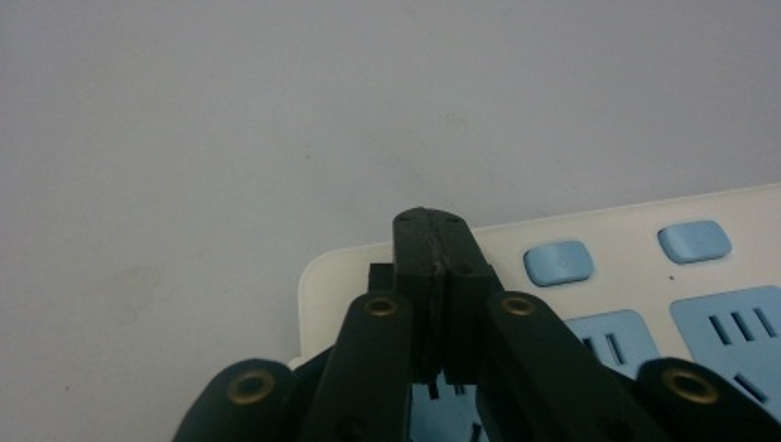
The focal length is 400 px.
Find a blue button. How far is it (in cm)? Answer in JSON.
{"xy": [557, 262], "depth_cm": 11.2}
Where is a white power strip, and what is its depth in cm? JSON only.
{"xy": [636, 282], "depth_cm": 11.1}
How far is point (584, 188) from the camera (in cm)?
16.0
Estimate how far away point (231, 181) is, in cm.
16.3
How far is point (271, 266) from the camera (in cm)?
14.6
